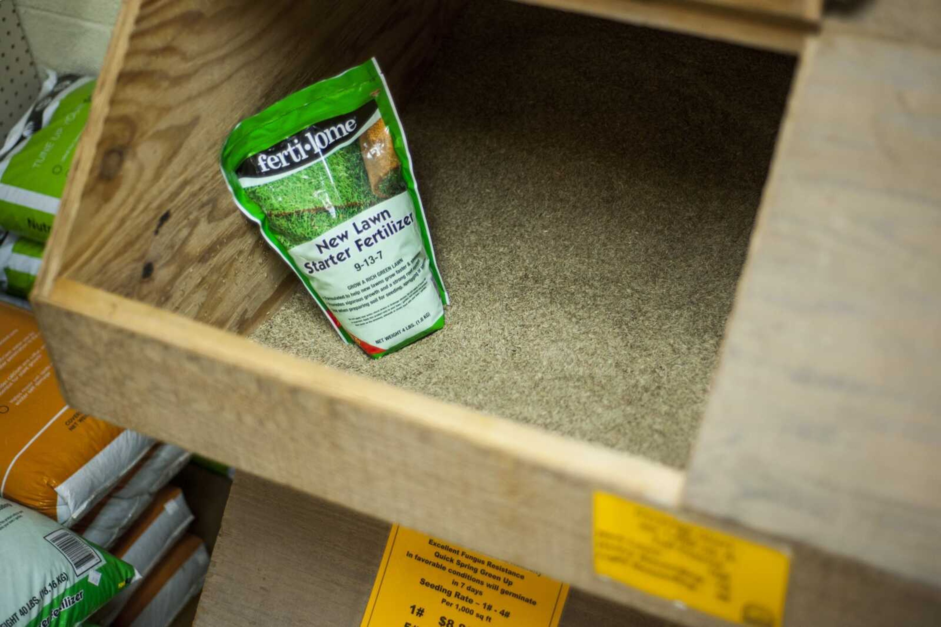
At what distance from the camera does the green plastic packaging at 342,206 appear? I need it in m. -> 1.328 meters
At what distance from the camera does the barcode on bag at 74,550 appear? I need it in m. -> 1.550 meters
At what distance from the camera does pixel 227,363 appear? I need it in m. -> 1.050 meters
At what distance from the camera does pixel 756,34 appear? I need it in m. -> 0.988 meters
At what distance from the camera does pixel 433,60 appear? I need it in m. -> 1.677 meters
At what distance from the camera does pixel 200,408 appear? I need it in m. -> 1.095 meters
